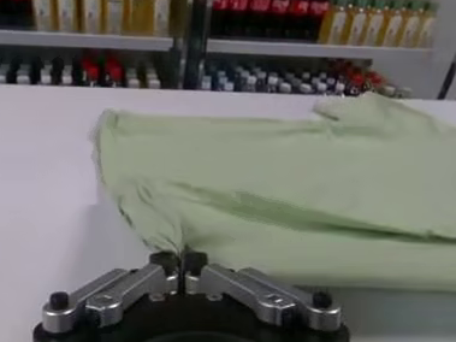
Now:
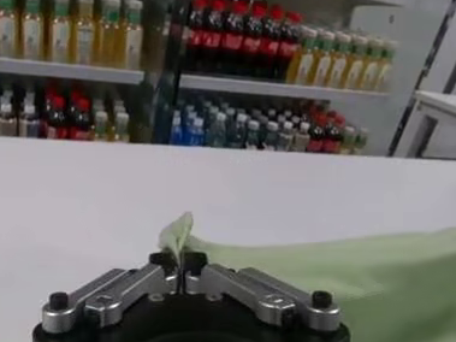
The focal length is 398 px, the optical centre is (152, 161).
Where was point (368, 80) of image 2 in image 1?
[409, 35]
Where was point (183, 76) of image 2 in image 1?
[210, 40]
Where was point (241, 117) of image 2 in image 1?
[272, 80]
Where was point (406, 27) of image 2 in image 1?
out of view
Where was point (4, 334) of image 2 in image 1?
[15, 207]
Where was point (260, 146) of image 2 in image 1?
hidden
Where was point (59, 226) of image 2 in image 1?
[67, 145]
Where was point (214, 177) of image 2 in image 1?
[212, 114]
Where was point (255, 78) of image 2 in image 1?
[285, 40]
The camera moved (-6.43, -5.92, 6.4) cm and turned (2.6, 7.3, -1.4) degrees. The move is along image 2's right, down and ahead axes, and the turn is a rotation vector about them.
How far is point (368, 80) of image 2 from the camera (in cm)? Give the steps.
Same point in image 1: (409, 35)
Lens distortion: small
Corrected for the turn = (409, 35) rotated by (-2.6, -7.3, 1.4) degrees = (342, 68)
Disparity in x = 342 − 368 = -26 px
Pixels from centre = 342 − 152 = 190 px
Depth = (focal length × move right − pixels from centre × move ahead) ÷ disparity = (398 × (-6.43) − 190 × 6.4) ÷ (-26) = (-2559.14 − 1216) ÷ (-26) = -3775.14 ÷ (-26) = 145.2 cm
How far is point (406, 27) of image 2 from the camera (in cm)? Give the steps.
Same point in image 1: out of view, so can't triangulate
Depth ≈ 146.4 cm
